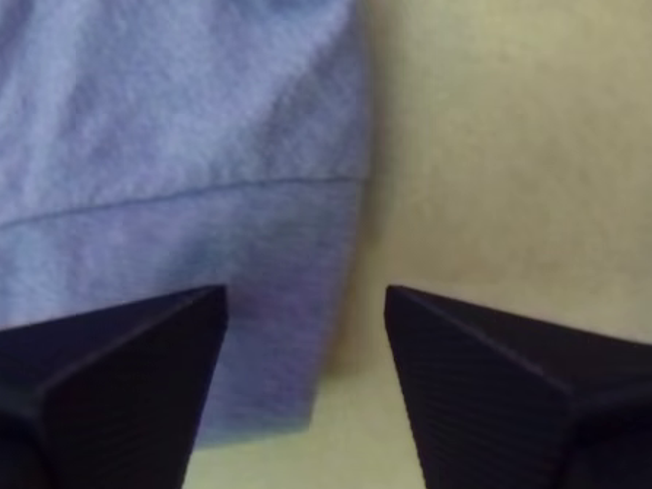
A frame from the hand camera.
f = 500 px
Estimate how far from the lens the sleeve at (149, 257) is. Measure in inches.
4.7in
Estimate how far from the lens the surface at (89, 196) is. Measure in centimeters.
12.2cm
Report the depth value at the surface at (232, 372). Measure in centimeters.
12.0cm
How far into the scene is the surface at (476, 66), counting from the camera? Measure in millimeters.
126mm
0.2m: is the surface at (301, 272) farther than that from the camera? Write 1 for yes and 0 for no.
0
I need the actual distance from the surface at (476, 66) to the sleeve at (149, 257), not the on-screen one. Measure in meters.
0.100m
